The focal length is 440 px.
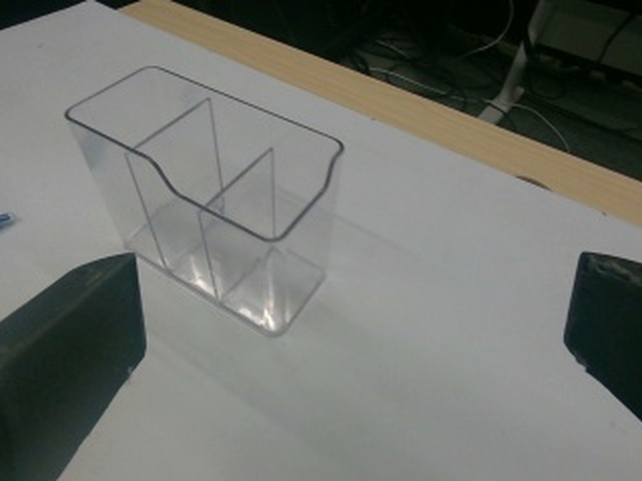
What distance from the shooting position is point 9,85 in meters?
0.399

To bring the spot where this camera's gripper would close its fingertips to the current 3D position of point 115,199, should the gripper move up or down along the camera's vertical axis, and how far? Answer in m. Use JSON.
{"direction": "up", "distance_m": 0.029}

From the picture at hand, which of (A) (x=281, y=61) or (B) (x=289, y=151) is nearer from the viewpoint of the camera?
(B) (x=289, y=151)

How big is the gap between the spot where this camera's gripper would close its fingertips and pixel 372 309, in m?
0.160

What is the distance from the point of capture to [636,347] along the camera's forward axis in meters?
0.074

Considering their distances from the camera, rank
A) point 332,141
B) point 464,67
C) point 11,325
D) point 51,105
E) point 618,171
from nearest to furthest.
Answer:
point 11,325, point 332,141, point 51,105, point 618,171, point 464,67

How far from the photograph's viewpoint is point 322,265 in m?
0.266

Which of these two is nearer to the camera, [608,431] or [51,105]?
[608,431]

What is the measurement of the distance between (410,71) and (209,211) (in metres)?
1.660

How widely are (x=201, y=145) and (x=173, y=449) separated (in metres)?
0.159

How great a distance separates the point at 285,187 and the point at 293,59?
0.998ft

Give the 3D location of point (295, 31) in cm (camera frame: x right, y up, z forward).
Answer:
(-9.1, 75.4, 156.0)

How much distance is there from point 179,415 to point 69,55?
1.329ft

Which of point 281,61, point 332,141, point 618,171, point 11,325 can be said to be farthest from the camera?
point 618,171

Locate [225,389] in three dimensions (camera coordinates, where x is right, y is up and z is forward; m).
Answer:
(-0.050, -0.079, 0.228)

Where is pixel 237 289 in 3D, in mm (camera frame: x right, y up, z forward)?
(-44, -26, 230)

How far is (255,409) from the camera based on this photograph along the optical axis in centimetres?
22.3

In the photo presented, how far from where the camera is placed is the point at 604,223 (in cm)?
32.7

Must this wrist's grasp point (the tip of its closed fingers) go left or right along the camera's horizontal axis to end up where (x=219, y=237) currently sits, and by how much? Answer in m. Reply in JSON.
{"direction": "left", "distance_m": 0.053}

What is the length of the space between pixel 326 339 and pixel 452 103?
1.484 meters

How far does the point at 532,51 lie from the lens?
141.3 cm

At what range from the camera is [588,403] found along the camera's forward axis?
23.8cm

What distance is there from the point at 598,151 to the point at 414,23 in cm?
80.7

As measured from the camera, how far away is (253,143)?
23.6 cm

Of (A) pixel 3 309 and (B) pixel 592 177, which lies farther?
(B) pixel 592 177

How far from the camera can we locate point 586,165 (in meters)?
0.399

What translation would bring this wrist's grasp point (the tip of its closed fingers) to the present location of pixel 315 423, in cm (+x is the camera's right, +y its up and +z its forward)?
(-0.9, -8.7, 10.8)
